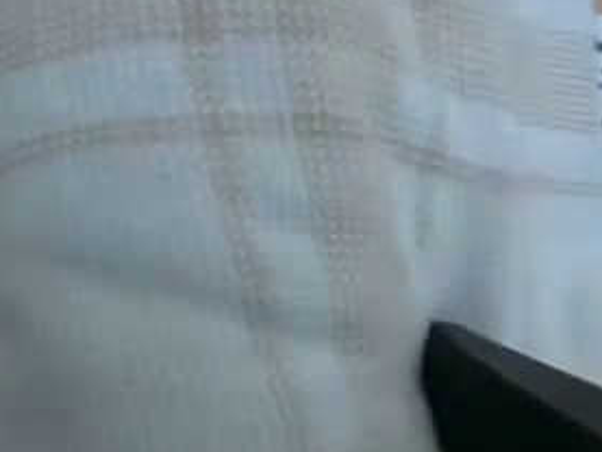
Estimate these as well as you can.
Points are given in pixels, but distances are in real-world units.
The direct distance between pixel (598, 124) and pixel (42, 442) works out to 11.2 centimeters.
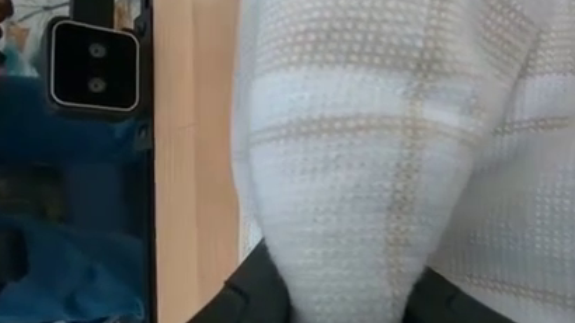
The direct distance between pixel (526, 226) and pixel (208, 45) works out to 15.8 centimeters.
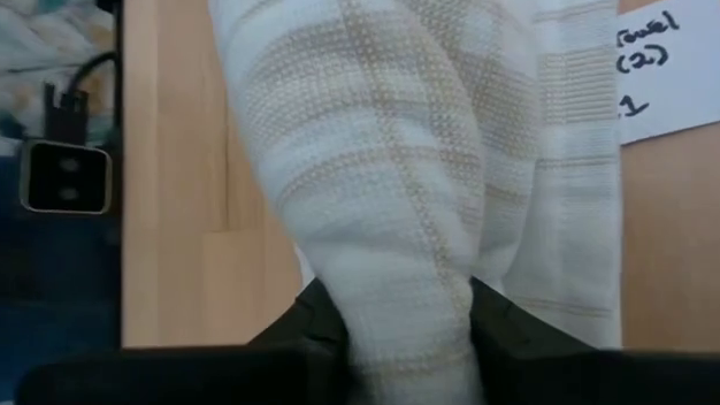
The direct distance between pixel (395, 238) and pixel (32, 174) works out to 24.7 centimeters.
